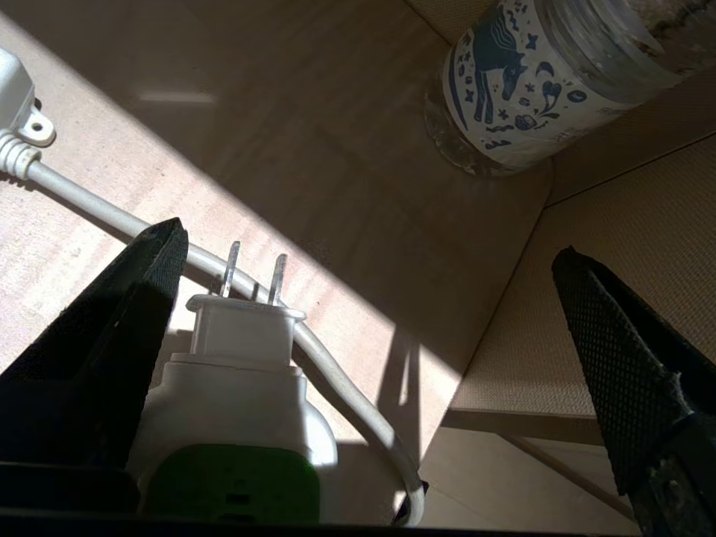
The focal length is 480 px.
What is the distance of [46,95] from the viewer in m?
0.176

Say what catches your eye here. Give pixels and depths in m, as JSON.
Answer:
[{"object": "side wall", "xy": [675, 283], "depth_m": 0.161}]

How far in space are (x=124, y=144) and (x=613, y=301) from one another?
178 mm

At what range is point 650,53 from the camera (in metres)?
0.165

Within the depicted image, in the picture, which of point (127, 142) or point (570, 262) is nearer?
point (570, 262)

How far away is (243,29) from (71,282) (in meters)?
0.139

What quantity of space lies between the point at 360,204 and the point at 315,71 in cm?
7.0

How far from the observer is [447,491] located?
1023 millimetres

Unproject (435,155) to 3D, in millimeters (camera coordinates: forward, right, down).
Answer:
(253, 40, -59)

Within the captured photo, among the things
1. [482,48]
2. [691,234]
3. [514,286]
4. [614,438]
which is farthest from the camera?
[514,286]

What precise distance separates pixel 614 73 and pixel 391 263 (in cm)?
11.4

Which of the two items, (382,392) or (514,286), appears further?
(514,286)

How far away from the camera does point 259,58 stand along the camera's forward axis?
22.1cm

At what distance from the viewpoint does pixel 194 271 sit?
18.3 cm

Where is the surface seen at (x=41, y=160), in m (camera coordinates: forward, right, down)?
(0.170, -0.118, -0.040)

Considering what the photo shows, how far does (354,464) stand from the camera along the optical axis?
0.634ft

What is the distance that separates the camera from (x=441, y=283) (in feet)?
0.770

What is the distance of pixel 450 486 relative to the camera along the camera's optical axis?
40.51 inches
